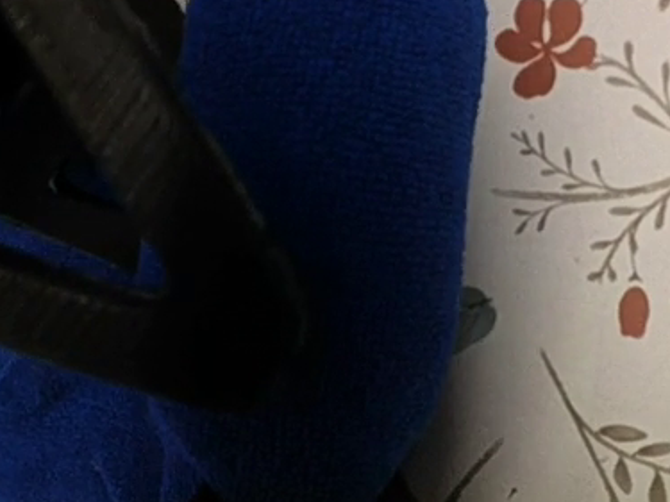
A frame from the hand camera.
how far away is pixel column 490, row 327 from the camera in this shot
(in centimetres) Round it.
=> 11 centimeters.
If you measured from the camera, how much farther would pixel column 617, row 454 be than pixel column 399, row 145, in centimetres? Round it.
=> 2 centimeters.
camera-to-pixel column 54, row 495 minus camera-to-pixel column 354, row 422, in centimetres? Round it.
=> 7 centimeters.
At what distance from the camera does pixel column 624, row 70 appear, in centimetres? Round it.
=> 9 centimeters.
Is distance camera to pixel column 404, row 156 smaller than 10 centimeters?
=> Yes.
